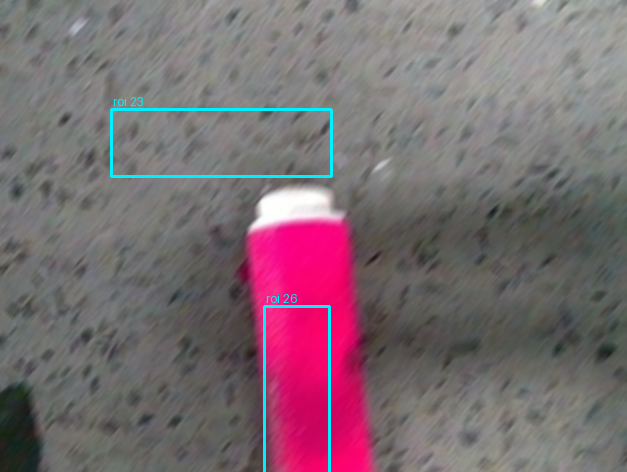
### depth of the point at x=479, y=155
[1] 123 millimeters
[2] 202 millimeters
1

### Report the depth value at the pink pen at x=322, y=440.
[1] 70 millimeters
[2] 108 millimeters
2

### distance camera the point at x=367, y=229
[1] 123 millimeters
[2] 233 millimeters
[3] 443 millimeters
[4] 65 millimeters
1

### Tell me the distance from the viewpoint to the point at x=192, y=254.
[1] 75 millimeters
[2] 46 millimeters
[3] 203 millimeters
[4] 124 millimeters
4

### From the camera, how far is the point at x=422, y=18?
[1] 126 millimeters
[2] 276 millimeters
1

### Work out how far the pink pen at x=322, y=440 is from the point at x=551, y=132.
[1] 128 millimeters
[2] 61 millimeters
2

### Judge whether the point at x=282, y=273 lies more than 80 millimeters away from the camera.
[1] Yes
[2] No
1

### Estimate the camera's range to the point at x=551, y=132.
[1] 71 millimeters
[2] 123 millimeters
2

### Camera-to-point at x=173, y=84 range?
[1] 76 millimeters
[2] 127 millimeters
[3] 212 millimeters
2

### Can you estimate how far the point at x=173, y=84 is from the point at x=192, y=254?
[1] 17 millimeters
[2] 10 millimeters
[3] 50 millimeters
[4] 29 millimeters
4

